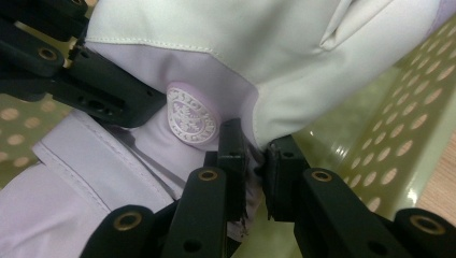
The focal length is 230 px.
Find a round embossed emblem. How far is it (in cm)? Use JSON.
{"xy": [190, 114], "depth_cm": 9.0}
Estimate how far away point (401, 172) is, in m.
0.093
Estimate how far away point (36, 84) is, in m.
0.073
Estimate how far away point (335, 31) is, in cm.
6.9
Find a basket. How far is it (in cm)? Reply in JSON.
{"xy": [409, 108], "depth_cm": 12.7}
